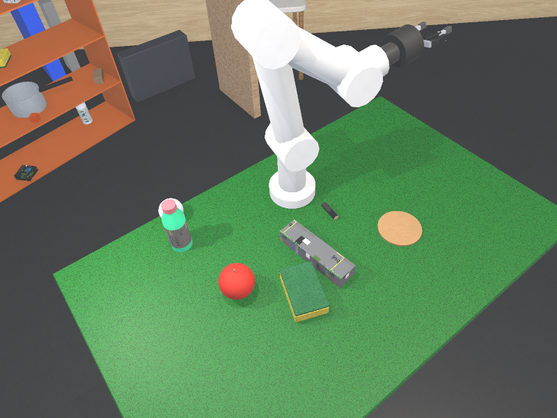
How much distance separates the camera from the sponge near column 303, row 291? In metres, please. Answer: Approximately 0.854 meters.
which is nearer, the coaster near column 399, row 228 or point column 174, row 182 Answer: The coaster near column 399, row 228.
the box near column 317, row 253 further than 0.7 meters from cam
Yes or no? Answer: Yes.
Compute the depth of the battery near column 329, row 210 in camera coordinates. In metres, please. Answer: Approximately 1.011 meters.
